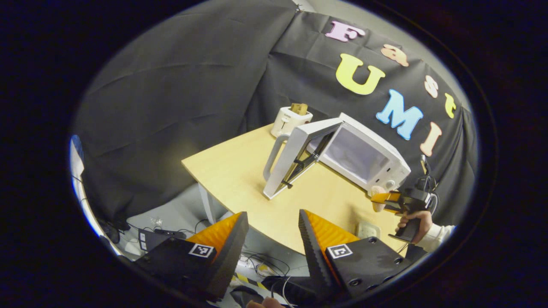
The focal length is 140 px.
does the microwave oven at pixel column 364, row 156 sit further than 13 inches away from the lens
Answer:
Yes.
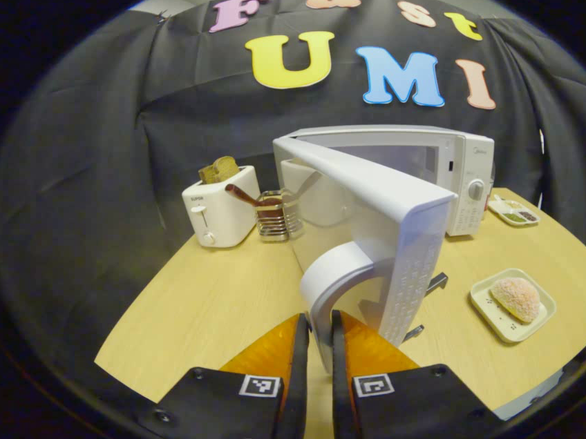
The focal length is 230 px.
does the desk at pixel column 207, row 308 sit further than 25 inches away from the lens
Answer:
No.
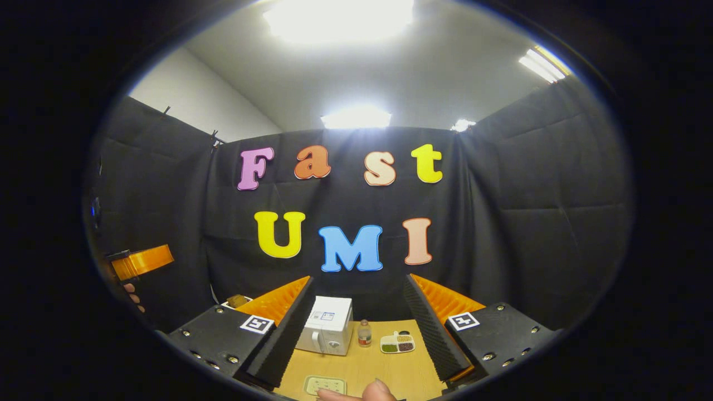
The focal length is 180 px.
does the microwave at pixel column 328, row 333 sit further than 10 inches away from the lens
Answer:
Yes.
